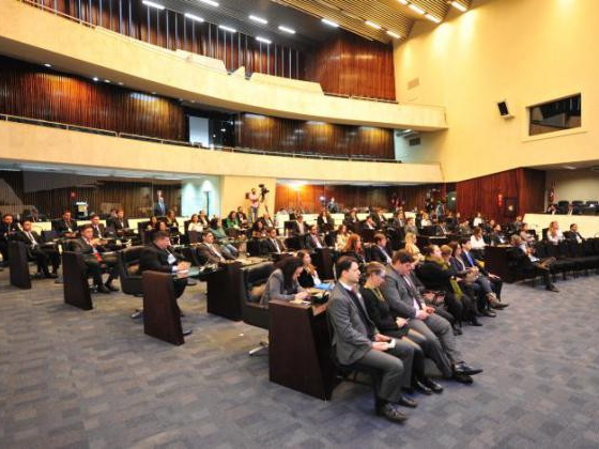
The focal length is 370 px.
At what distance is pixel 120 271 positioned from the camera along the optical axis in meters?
4.98

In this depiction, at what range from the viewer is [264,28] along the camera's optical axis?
730 inches

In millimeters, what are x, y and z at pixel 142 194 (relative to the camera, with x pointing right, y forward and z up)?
(-5921, 14218, 1155)

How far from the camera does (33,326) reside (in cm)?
471

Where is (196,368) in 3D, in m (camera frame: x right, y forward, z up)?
(-0.99, 3.59, -1.38)

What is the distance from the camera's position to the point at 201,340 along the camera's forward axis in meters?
4.32

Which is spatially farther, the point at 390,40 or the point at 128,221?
the point at 390,40

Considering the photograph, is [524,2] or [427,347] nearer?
[427,347]

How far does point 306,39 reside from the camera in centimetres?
2012

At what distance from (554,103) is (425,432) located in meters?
15.6

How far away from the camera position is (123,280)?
495 centimetres

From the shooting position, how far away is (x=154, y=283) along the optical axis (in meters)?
4.26

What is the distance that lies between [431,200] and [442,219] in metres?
3.29

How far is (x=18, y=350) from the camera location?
13.1ft

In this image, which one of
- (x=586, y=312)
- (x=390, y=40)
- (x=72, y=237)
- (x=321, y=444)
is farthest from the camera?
(x=390, y=40)

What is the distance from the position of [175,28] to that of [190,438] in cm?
1846

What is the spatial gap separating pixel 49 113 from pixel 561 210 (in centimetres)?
1879

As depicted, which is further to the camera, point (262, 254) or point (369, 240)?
point (369, 240)

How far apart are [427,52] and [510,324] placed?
57.9 feet

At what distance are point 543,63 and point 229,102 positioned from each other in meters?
12.2

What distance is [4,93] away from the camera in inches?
429

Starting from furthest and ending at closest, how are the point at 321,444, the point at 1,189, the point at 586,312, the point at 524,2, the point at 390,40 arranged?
the point at 390,40, the point at 524,2, the point at 1,189, the point at 586,312, the point at 321,444

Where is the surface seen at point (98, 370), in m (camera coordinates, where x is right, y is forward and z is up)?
(-1.87, 3.52, -1.36)
